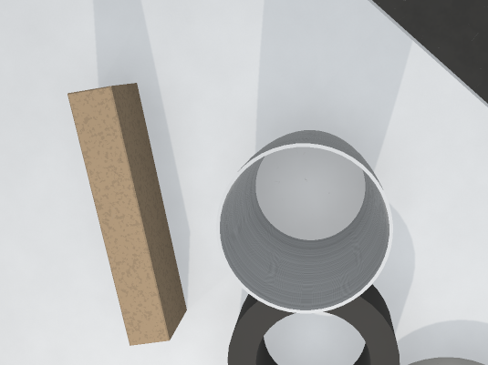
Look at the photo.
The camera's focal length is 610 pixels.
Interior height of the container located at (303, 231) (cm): 11.1
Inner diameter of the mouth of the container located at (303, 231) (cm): 8.6
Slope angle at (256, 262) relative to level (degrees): 88
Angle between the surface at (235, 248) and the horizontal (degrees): 89
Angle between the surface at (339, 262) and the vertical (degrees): 3
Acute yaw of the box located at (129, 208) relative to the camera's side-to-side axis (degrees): 80
